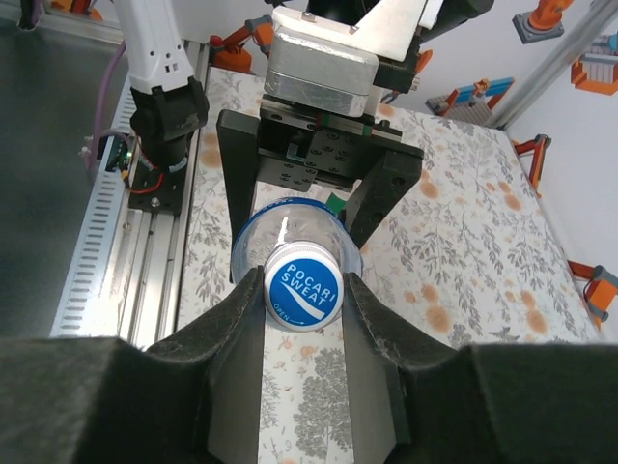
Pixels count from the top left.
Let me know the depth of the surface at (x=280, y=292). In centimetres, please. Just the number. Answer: 12
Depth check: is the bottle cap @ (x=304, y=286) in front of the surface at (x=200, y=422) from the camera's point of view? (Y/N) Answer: N
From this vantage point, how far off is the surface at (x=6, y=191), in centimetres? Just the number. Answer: 49
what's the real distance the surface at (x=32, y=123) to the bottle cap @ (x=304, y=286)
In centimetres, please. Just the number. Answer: 61
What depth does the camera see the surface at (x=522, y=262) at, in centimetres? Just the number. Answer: 71
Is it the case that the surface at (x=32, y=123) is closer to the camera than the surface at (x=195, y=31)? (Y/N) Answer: Y
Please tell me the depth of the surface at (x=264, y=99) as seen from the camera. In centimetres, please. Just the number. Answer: 20
